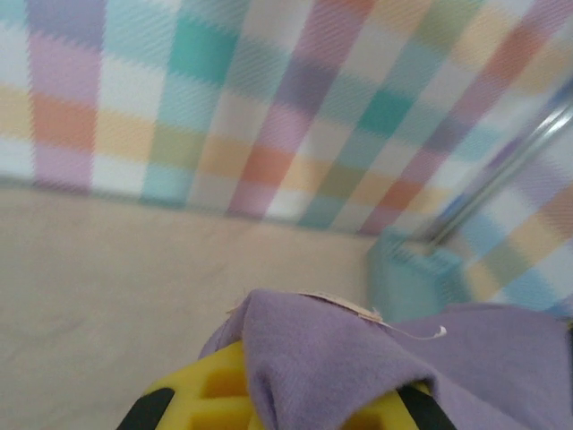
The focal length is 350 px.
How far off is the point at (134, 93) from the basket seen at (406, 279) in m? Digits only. 0.675
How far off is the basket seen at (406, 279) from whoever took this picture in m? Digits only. 0.813
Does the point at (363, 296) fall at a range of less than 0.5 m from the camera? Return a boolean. False
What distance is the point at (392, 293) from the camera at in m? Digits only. 0.758
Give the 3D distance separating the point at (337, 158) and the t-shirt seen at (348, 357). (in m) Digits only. 0.673
